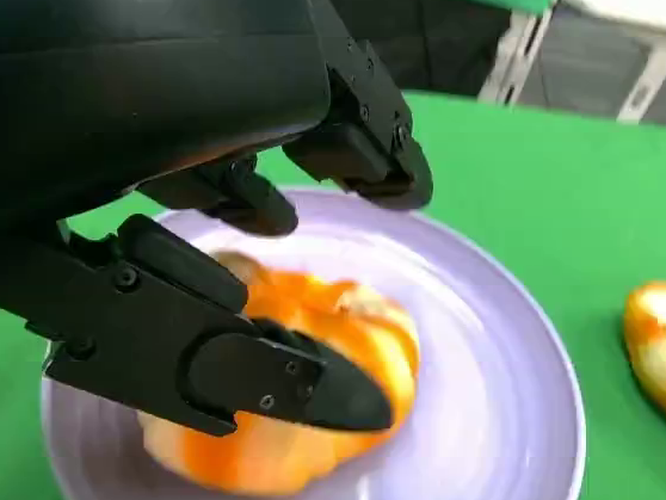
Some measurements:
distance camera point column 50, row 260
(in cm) Depth: 7.3 cm.
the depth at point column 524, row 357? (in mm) Somewhere near 203 mm.
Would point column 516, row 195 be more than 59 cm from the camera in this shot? No.
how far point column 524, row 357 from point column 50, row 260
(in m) Just about 0.188 m.
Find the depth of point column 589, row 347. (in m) I'd say 0.232 m.
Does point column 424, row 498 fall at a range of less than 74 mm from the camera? No.
